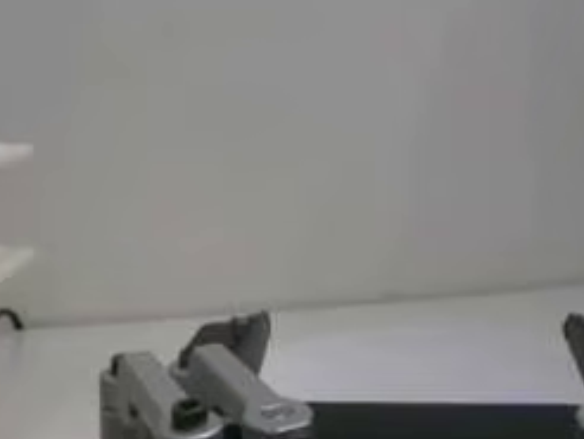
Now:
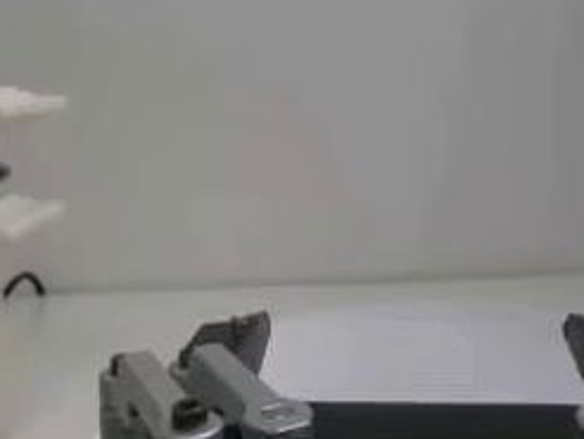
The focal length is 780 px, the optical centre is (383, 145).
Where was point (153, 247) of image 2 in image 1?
[131, 277]
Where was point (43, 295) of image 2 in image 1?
[21, 330]
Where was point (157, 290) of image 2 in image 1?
[137, 319]
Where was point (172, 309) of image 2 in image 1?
[151, 339]
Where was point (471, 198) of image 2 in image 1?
[444, 217]
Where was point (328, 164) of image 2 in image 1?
[302, 189]
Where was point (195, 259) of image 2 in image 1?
[174, 287]
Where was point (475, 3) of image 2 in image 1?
[441, 25]
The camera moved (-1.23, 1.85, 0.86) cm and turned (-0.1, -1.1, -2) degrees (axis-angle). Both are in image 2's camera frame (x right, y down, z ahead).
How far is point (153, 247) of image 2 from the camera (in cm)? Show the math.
Same point in image 1: (131, 277)
Lens distortion: small
Corrected for the turn = (131, 277) rotated by (0.1, 1.1, 2) degrees = (143, 266)
Disparity in y = 266 - 247 = 19 px
Pixels from centre = 266 - 145 = 121 px
Depth = (focal length * move down - pixels from centre * move ahead) / disparity = (780 * 1.85 - 121 * 0.86) / 19 = (1443 - 104.06) / 19 = 1338.94 / 19 = 70.5 cm
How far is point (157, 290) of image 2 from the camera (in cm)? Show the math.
Same point in image 1: (137, 319)
Lens distortion: small
Corrected for the turn = (137, 319) rotated by (0.1, 1.1, 2) degrees = (148, 308)
Disparity in y = 308 - 290 = 18 px
Pixels from centre = 308 - 145 = 163 px
Depth = (focal length * move down - pixels from centre * move ahead) / disparity = (780 * 1.85 - 163 * 0.86) / 18 = (1443 - 140.18) / 18 = 1302.82 / 18 = 72.4 cm
